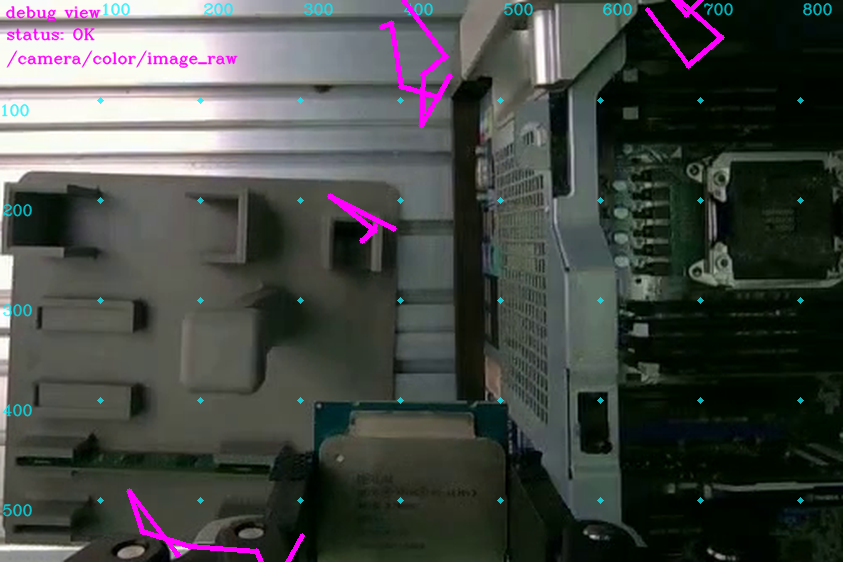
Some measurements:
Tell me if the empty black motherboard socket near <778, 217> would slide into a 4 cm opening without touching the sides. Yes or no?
No.
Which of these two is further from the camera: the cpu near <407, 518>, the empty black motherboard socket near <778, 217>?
The empty black motherboard socket.
